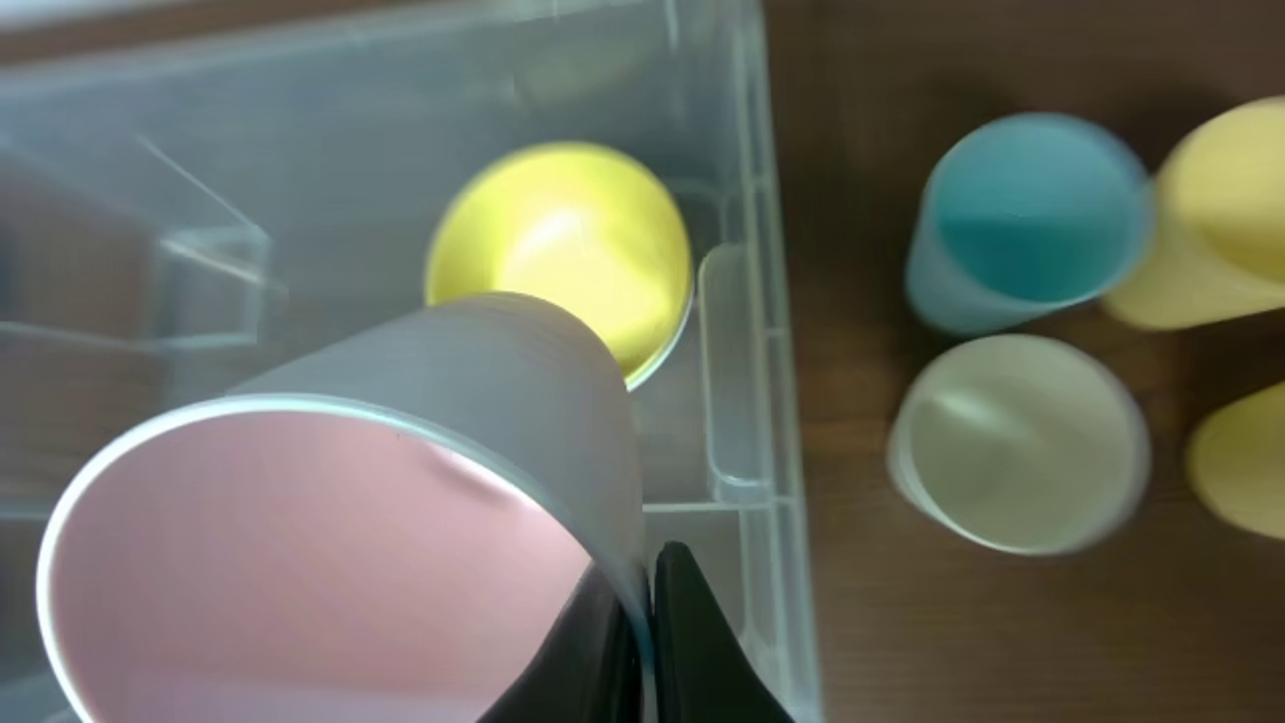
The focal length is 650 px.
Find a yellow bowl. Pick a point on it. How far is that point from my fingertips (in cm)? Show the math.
Where the fingertips would meet: at (635, 598), depth ≈ 9.5 cm
Yellow bowl: at (559, 231), depth ≈ 32.9 cm
Ahead = object depth - fingertip depth = 32.9 - 9.5 = 23.4 cm
Right of the fingertips ≈ -3.9 cm
Down from the fingertips ≈ -9.9 cm
Straight-line distance = √(ahead² + right² + down²) = √(23.4² + (-3.9)² + (-9.9)²) = 25.7 cm
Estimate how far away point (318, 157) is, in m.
0.328
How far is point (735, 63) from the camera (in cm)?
23.4
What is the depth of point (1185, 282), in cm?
24.7
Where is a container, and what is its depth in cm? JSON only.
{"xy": [255, 157], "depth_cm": 32.4}
